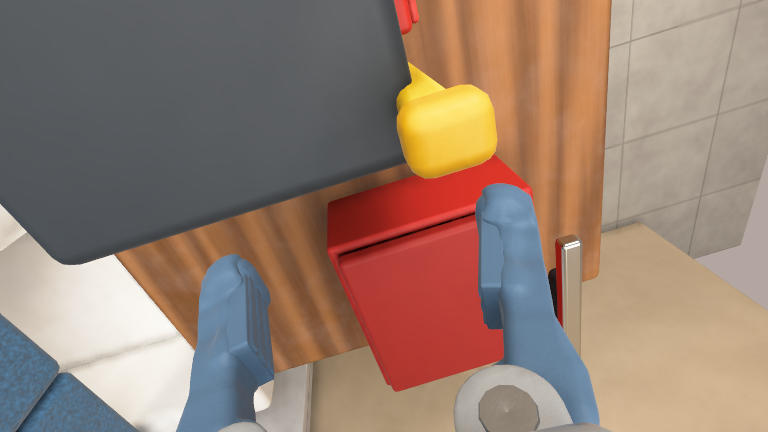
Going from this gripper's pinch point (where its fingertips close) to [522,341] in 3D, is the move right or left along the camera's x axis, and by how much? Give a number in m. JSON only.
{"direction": "right", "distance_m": 0.033}

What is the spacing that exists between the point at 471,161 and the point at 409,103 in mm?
32

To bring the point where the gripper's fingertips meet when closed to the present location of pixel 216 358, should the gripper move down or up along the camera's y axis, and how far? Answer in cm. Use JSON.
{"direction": "down", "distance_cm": 2.4}

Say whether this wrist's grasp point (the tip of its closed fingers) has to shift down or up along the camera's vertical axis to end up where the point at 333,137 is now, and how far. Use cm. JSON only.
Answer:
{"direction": "up", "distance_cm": 4.9}

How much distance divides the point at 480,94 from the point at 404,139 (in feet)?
0.10

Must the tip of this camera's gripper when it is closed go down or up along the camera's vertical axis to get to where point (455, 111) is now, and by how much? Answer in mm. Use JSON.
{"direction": "up", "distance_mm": 46}

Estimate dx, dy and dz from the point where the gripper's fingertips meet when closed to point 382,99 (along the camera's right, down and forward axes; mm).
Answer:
(5, -67, 55)

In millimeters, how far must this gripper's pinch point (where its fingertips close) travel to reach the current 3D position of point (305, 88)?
90

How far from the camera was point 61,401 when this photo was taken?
79.4cm

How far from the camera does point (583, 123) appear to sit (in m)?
0.42

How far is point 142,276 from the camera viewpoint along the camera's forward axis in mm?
443

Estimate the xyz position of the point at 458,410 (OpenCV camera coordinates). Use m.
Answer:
(0.012, 0.033, 0.061)

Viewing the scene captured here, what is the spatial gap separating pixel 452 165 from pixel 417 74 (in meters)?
0.08

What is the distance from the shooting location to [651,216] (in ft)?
4.97

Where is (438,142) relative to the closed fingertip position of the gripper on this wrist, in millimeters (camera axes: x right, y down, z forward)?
(25, -36, 8)

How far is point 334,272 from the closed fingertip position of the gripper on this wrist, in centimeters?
36.4

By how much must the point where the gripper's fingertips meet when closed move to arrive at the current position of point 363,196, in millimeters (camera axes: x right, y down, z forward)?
(-17, -32, 286)

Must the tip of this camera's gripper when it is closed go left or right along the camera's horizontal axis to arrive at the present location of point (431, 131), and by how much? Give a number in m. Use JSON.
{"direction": "right", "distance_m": 0.023}

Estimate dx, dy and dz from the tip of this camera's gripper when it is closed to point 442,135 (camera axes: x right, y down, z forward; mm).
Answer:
(27, -38, 7)

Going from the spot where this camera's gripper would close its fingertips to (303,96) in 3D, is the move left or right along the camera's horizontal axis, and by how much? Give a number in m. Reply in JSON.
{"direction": "left", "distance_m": 0.032}
